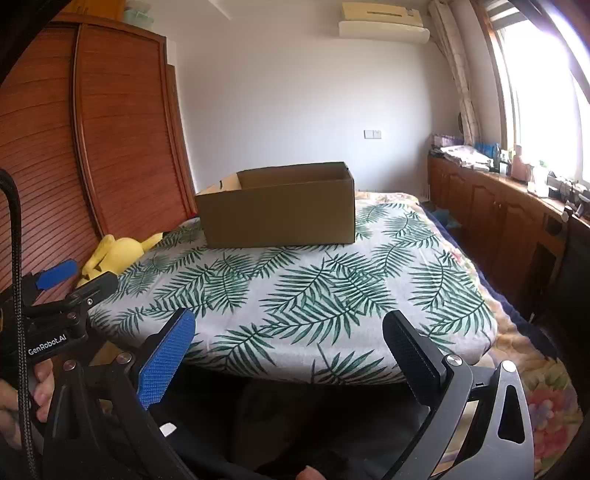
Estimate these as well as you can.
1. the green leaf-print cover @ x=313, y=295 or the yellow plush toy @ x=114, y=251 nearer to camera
The green leaf-print cover is nearer.
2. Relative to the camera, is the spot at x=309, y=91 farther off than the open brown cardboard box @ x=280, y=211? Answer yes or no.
yes
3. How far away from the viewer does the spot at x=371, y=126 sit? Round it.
I'd say 1.8 metres.
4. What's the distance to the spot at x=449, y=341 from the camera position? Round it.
I'd estimate 0.2 metres.
